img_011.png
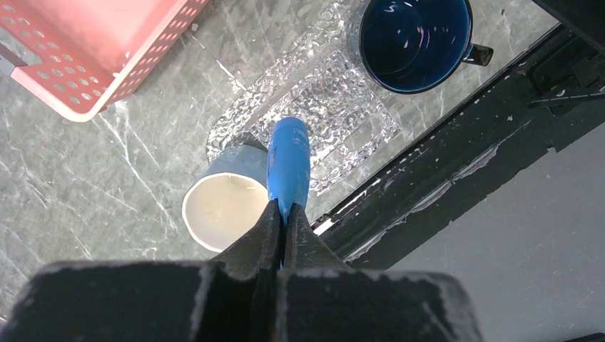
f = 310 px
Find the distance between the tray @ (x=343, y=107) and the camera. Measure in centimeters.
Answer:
34.5
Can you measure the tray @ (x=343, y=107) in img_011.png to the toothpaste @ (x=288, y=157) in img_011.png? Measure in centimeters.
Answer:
18.6
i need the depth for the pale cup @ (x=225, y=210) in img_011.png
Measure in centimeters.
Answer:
31.6
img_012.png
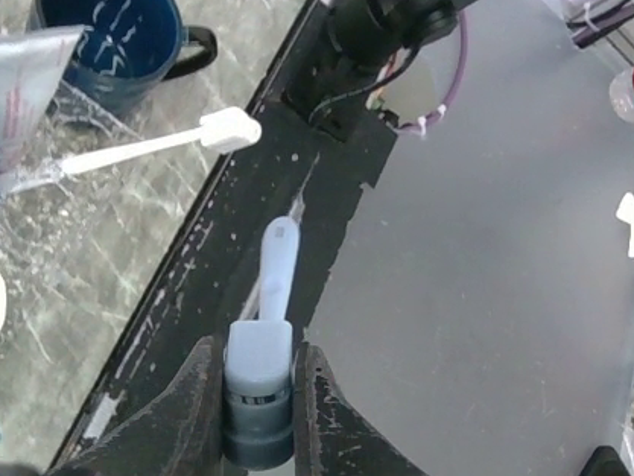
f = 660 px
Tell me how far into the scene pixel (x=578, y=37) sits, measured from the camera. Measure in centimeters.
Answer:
81.2
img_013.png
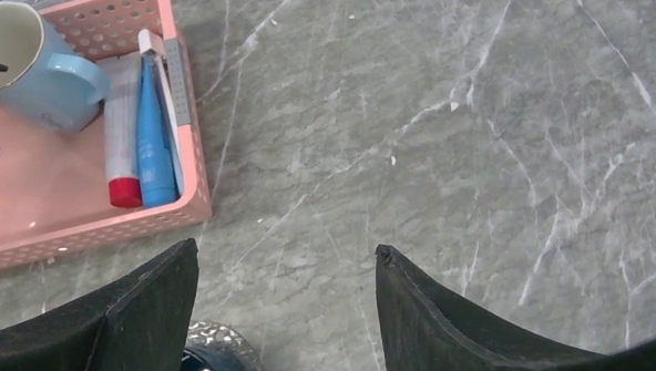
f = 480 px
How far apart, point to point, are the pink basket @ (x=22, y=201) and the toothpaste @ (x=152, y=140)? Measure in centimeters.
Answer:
15.5
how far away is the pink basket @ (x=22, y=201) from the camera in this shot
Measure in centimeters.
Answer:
45.0
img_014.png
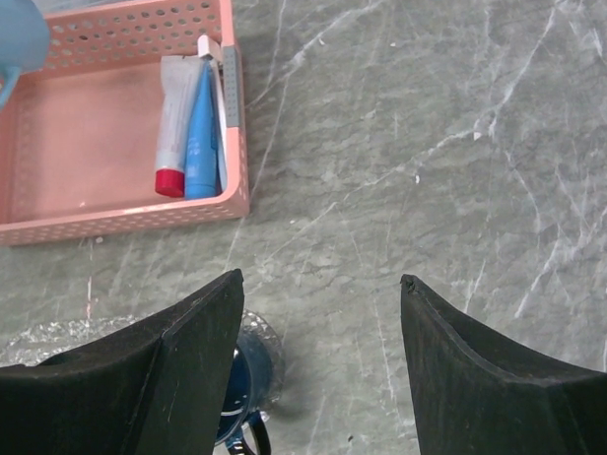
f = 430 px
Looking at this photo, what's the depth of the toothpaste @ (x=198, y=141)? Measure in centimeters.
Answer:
42.3
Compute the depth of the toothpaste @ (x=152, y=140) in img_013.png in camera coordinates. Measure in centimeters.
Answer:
42.0
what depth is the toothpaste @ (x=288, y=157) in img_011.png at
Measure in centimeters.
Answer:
17.9
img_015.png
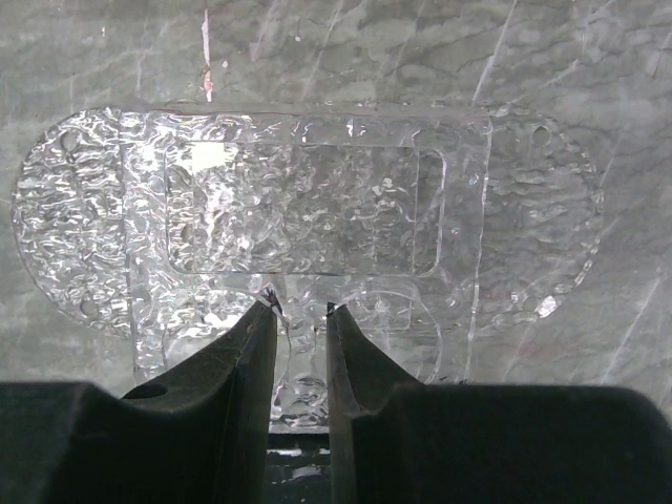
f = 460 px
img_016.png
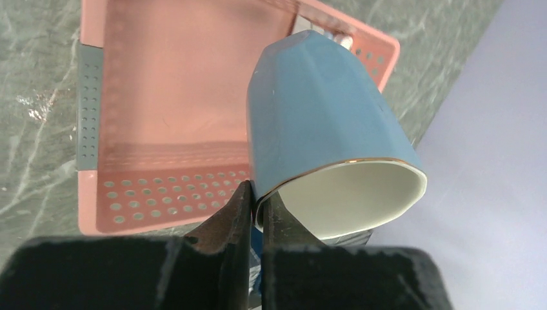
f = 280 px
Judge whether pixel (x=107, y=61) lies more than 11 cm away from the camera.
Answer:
yes
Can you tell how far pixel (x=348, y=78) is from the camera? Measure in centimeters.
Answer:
13.3
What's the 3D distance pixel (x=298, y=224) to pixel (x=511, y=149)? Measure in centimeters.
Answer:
68.9
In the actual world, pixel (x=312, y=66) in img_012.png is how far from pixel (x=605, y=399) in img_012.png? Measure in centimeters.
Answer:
45.4
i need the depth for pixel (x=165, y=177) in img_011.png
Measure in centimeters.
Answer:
37.6
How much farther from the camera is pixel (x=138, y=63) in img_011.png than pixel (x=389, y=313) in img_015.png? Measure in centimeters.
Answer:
3.9
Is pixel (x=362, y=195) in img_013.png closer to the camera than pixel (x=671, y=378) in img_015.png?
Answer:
no
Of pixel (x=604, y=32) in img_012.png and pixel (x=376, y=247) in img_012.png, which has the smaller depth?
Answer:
pixel (x=376, y=247) in img_012.png
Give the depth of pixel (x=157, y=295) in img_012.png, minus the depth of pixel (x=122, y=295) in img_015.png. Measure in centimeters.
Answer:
22.8
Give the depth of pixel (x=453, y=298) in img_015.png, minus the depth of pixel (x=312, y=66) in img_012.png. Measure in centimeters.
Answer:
-34.8
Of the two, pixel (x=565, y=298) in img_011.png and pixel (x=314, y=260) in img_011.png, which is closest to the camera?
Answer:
pixel (x=314, y=260) in img_011.png
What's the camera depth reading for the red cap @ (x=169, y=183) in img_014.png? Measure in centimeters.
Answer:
42.1
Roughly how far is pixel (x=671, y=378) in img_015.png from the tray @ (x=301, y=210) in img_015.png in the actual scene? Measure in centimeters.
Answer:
22.1
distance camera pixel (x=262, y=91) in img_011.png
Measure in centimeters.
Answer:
33.7
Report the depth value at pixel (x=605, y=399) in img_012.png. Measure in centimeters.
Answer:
68.5
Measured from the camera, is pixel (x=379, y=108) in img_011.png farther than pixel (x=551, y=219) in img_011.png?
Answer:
no
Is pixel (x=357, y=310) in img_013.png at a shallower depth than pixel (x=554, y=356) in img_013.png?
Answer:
no
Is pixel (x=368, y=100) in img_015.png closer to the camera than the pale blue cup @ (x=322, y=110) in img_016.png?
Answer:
no
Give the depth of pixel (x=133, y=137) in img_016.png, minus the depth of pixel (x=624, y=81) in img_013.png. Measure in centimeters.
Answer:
-16.1
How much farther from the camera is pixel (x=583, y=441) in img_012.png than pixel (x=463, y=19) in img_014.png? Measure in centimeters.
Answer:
20.7
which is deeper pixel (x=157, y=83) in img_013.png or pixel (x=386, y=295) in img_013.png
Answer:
pixel (x=157, y=83) in img_013.png
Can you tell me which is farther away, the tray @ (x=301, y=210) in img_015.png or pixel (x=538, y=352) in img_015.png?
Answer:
pixel (x=538, y=352) in img_015.png
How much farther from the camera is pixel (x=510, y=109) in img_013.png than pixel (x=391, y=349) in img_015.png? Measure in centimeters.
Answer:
20.3
